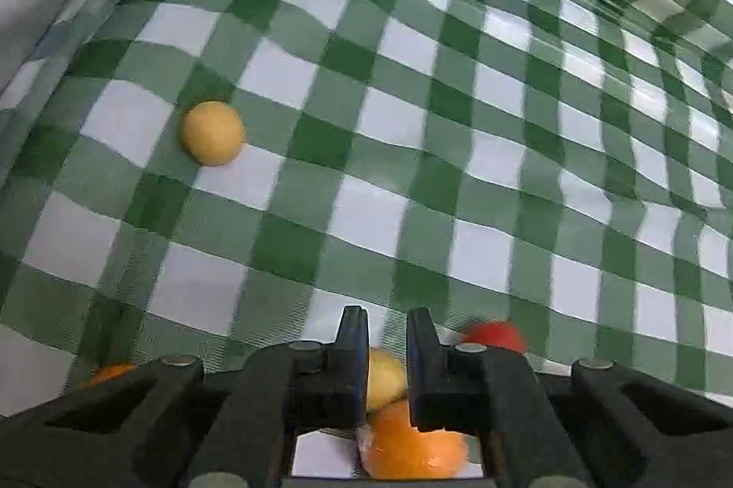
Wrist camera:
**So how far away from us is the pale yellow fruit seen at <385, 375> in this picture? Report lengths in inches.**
8.4

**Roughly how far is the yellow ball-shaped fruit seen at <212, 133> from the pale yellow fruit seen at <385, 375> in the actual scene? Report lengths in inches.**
4.8

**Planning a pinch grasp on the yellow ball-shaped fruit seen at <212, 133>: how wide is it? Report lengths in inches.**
1.2

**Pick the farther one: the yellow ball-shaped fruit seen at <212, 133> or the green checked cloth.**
green checked cloth

